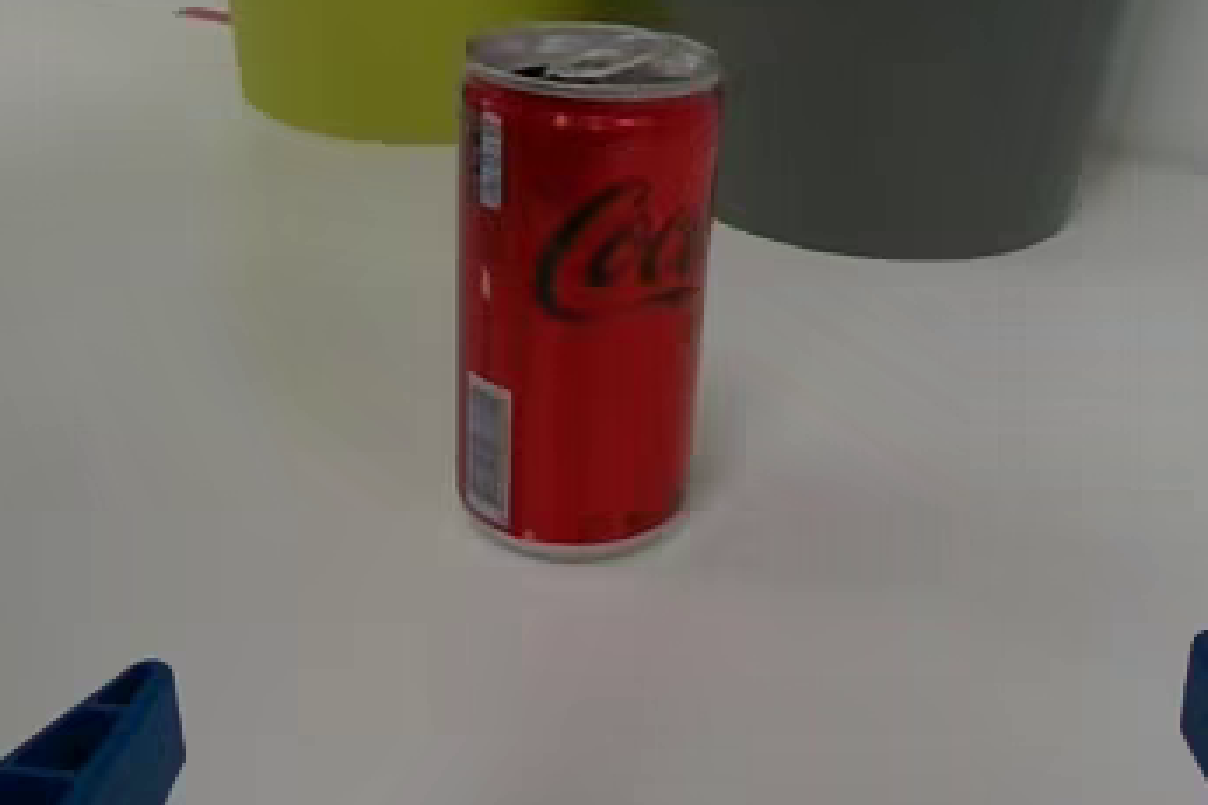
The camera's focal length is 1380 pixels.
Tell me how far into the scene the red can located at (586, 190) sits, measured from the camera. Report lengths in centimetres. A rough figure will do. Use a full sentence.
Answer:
From the lens, the red can located at (586, 190) is about 26 cm away.
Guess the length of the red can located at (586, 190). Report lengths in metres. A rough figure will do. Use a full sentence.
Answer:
The true length of the red can located at (586, 190), not its pixel size, is 0.11 m.
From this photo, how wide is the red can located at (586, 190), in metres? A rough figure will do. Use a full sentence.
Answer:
To fit around the red can located at (586, 190), the fingers should spread 0.05 m.
